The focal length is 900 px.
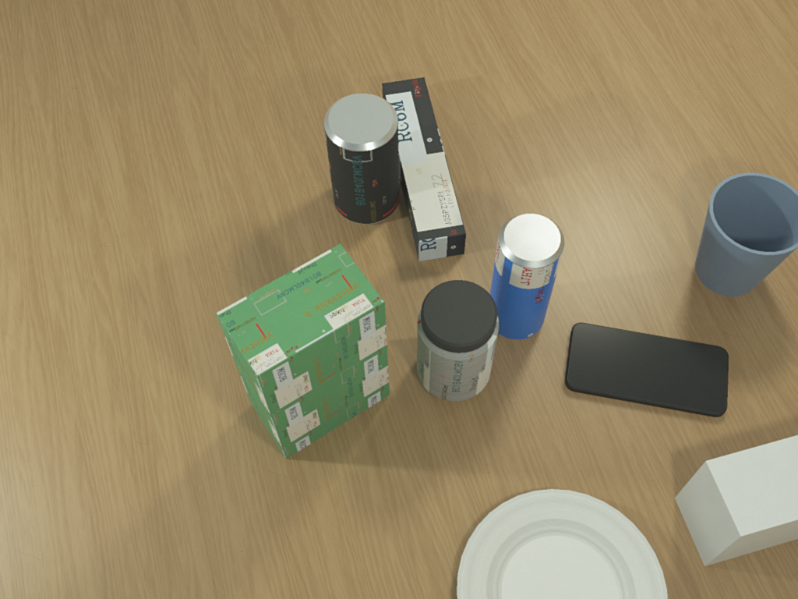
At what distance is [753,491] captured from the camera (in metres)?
0.66

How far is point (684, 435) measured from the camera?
0.78 m

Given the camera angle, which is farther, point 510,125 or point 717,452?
point 510,125

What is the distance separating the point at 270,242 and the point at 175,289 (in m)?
0.10

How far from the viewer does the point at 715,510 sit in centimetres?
67.8

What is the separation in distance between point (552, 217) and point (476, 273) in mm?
101

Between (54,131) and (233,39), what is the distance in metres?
0.22

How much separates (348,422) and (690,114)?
1.623ft

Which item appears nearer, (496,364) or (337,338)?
(337,338)

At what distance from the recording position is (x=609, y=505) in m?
0.74

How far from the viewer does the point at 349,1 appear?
104.6cm

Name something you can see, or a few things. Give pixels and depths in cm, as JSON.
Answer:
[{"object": "box", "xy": [425, 173], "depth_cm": 87.8}]

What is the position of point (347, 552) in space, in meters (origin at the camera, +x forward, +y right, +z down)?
(0.735, -0.042, 0.206)

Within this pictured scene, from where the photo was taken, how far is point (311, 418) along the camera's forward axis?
0.74 m

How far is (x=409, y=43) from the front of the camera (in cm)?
101.3

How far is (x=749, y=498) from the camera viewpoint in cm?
66.0

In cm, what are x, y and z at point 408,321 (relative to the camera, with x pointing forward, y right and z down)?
(83.9, 0.9, 2.1)

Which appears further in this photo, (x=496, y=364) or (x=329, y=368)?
(x=496, y=364)
